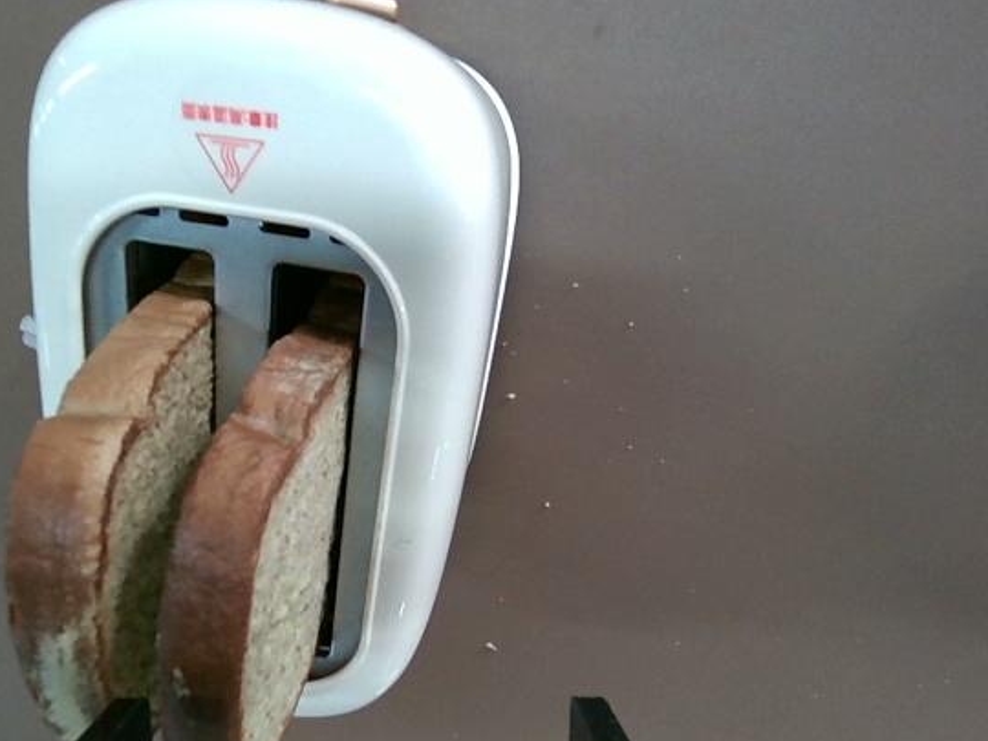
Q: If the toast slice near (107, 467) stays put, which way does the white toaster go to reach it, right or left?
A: Left
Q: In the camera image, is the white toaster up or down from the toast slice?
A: Up
